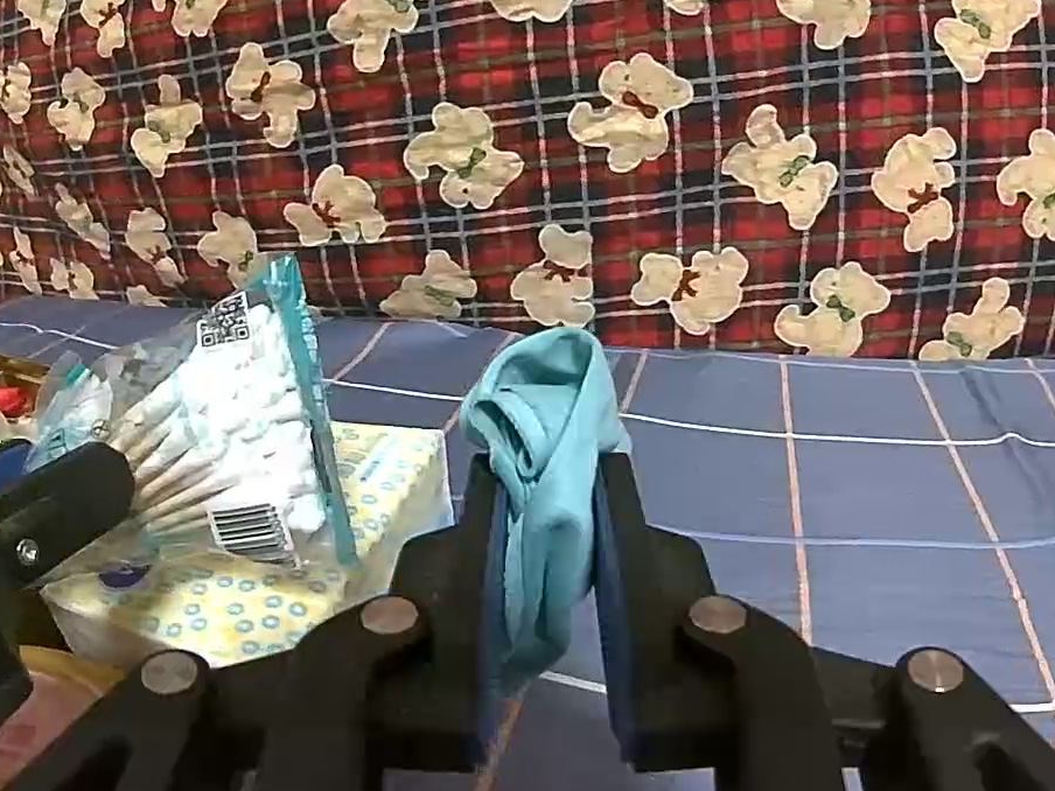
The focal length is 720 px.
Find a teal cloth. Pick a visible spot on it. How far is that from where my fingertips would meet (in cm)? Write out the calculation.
Where the fingertips would meet: pixel (547, 487), depth ≈ 12.9 cm
Teal cloth: pixel (543, 405), depth ≈ 10.9 cm
Ahead = object depth - fingertip depth = 10.9 - 12.9 = -2.0 cm
Right of the fingertips ≈ -0.1 cm
Down from the fingertips ≈ -1.9 cm
Distance = √(ahead² + right² + down²) = √((-2.0)² + (-0.1)² + (-1.9)²) = 2.8 cm
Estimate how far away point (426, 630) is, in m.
0.08
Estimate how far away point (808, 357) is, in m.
0.44
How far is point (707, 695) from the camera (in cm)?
6.8
